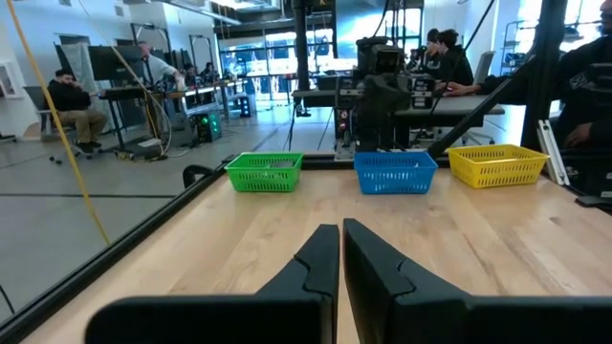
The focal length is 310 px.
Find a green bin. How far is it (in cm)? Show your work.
Location: (266, 175)
Opposite edges: (227, 171), (299, 171)
Size in pixels = 299 - 227 = 72 px
Physical size ≈ 15.2 cm
Depth = focal length × physical size / size in pixels = 310 × 15.2 / 72 = 65.4 cm
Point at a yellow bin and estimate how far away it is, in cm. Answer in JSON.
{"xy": [497, 168], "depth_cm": 57.3}
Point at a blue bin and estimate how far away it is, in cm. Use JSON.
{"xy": [395, 175], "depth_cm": 57.5}
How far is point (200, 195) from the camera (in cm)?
65.2
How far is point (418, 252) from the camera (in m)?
0.409
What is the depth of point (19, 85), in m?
3.884
